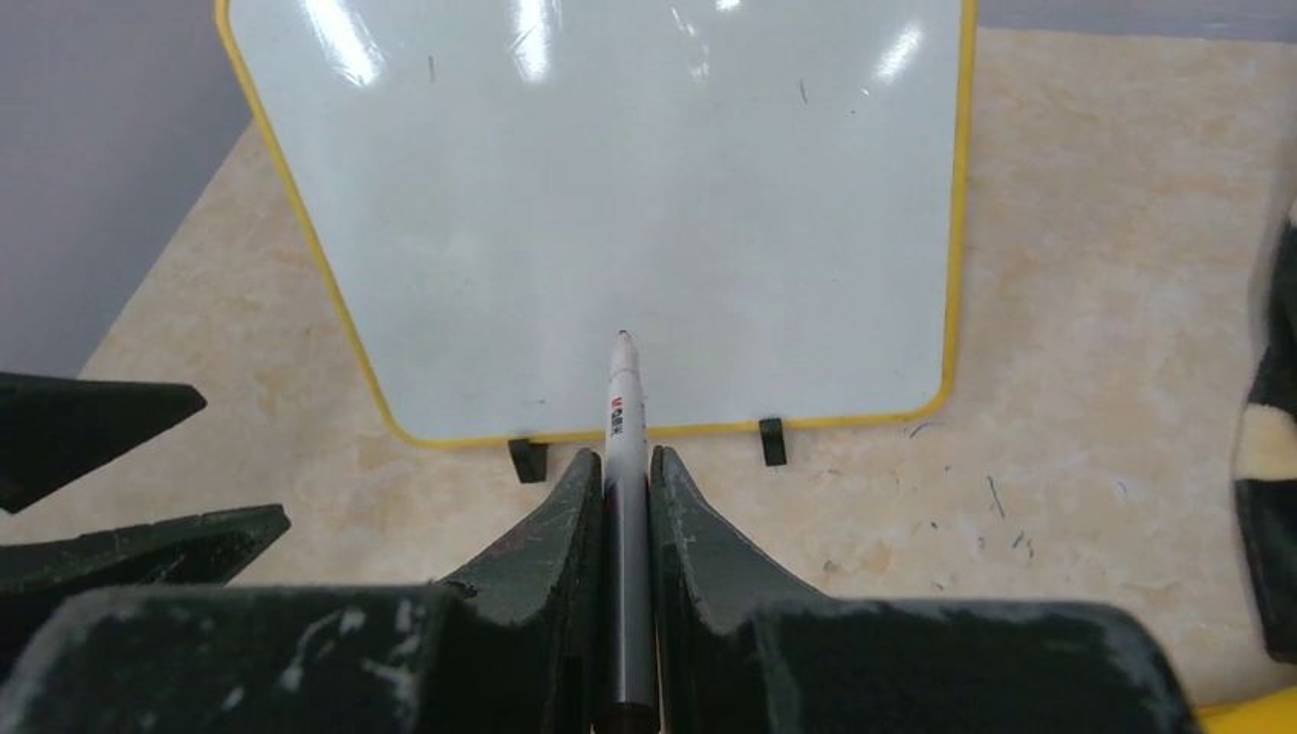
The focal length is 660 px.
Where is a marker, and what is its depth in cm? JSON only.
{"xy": [632, 672], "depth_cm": 9.2}
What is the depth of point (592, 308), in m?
0.37
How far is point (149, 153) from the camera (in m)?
0.64
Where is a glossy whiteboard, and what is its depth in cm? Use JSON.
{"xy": [583, 168], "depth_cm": 33.2}
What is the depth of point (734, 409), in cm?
39.1
